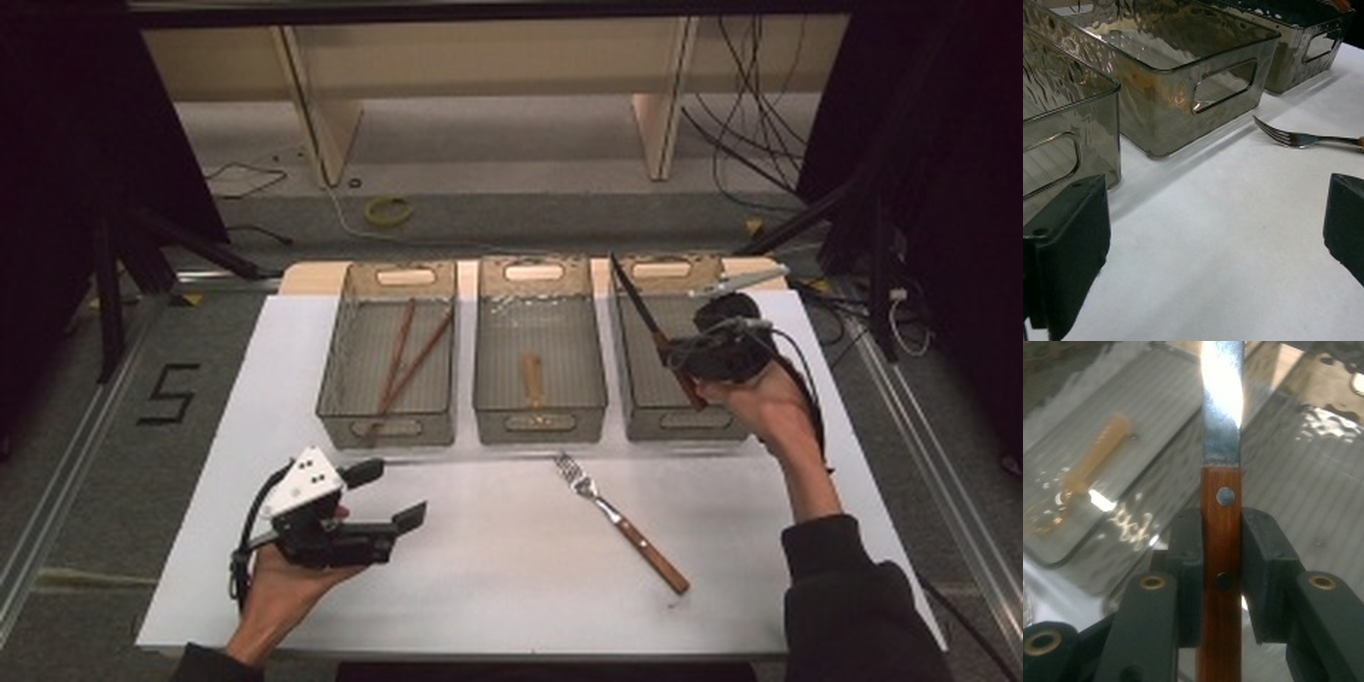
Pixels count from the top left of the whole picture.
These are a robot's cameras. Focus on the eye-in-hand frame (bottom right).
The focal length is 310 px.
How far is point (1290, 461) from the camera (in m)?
0.270
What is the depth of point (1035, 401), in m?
0.269
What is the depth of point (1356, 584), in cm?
21.7
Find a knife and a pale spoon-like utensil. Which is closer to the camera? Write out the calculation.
Knife: pixel (1221, 475), depth ≈ 8.4 cm
Pale spoon-like utensil: pixel (1080, 472), depth ≈ 25.6 cm
Depths: 8.4 < 25.6
Closer to the camera: knife
